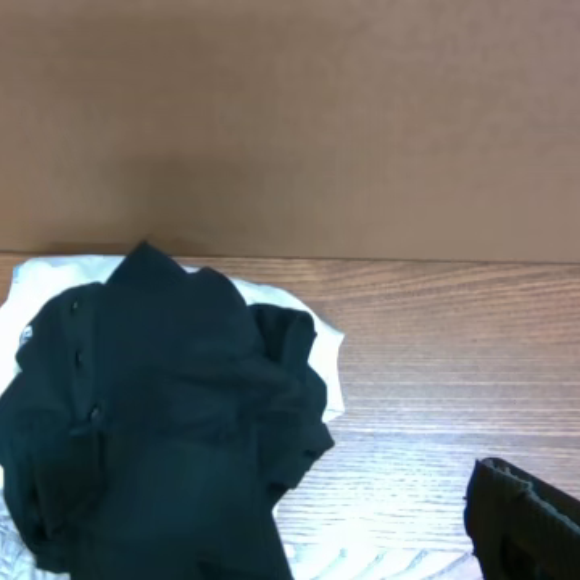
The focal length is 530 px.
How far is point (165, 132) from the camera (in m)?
0.33
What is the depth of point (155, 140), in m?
0.34
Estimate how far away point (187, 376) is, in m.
0.33
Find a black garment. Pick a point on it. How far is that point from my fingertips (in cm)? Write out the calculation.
Where the fingertips would meet: at (215, 476), depth: about 9.5 cm
Black garment: at (152, 432), depth: about 31.3 cm
Ahead = object depth - fingertip depth = 31.3 - 9.5 = 21.8 cm
Right of the fingertips: about -4.0 cm
Down from the fingertips: about 5.0 cm
Straight-line distance = sqrt(ahead^2 + right^2 + down^2) = sqrt(21.8^2 + (-4.0)^2 + 5.0^2) = 22.7 cm
